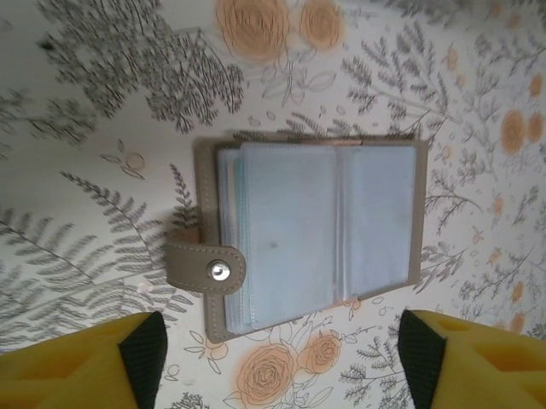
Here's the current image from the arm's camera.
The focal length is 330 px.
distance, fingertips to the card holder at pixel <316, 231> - 9.9 centimetres
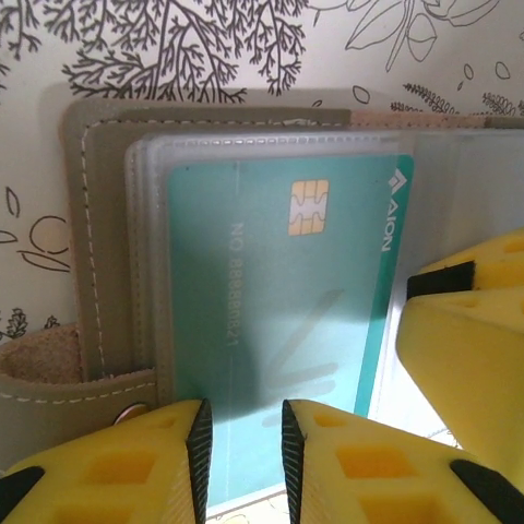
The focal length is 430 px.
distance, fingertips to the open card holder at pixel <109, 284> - 4.2 centimetres
